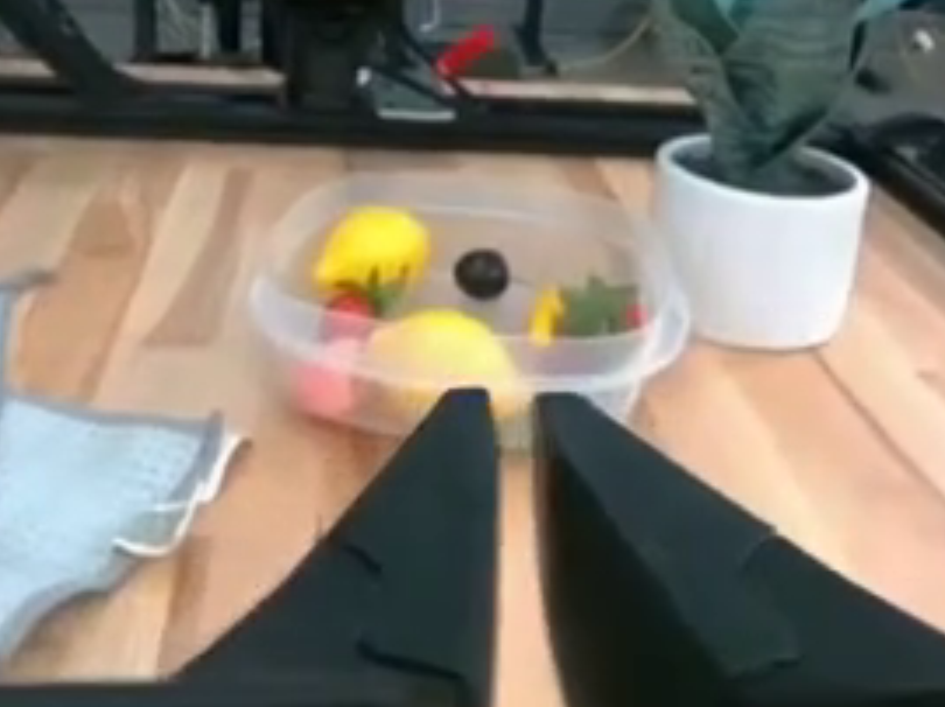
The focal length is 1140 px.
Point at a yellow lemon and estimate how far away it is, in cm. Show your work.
Position in the image: (372, 260)
Endpoints: (323, 252), (428, 252)
Size in the image = 428 - 323 = 105 px
Real size ≈ 4.6 cm
Depth = focal length × real size / size in the image = 1140 × 4.6 / 105 = 49.9 cm
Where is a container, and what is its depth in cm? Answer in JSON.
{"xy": [565, 236], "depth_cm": 52.8}
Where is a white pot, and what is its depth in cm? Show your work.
Position in the image: (761, 246)
Endpoints: (664, 235), (855, 258)
Size in the image = √((855 - 664)² + (258 - 235)²) = 192 px
Real size ≈ 8.5 cm
Depth = focal length × real size / size in the image = 1140 × 8.5 / 192 = 50.5 cm
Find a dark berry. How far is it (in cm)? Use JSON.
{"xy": [481, 271], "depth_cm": 51.8}
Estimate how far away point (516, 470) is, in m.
0.409
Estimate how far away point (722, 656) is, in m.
0.064
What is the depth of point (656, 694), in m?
0.075
